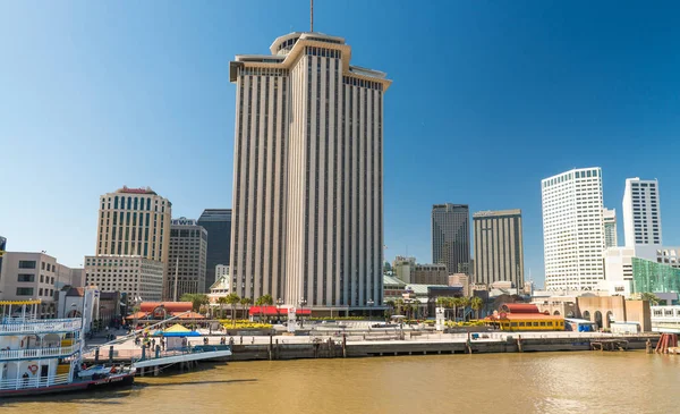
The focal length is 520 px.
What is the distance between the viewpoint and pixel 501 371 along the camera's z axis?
67938 mm

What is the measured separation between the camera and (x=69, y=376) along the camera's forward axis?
2120 inches

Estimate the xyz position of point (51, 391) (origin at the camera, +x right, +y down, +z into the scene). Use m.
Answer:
(-29.00, 18.57, 51.84)

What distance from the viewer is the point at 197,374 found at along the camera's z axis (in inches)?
2502

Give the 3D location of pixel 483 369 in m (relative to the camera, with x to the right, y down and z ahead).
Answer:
(19.30, 21.82, 69.44)

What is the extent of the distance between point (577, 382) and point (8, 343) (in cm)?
6278

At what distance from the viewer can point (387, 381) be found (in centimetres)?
5978

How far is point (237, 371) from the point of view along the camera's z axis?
6625 cm

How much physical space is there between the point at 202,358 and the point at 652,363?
216 feet

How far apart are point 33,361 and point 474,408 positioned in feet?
145

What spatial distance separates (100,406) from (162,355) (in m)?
17.0

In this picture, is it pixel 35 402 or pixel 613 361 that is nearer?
pixel 35 402

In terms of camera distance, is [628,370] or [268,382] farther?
[628,370]

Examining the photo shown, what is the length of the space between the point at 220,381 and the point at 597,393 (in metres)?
41.2

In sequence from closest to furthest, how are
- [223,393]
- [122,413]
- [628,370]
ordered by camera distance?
1. [122,413]
2. [223,393]
3. [628,370]

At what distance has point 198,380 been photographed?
195ft

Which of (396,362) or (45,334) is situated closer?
(45,334)

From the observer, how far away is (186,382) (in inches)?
2298

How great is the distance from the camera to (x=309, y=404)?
48.2 metres

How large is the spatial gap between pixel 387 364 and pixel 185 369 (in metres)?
27.5

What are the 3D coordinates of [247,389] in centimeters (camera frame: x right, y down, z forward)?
(-972, 1919, 5425)

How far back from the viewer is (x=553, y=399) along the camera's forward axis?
51406 millimetres

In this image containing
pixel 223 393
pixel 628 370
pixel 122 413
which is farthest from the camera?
pixel 628 370
